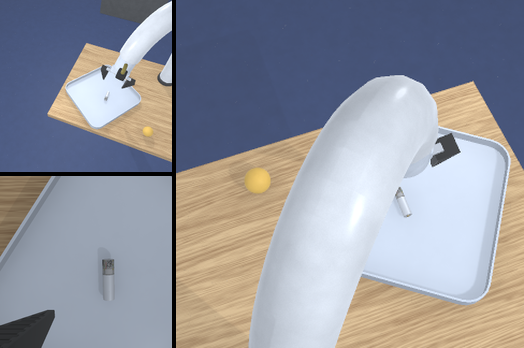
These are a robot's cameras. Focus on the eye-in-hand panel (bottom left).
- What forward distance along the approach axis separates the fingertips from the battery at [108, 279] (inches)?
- 3.9 in.
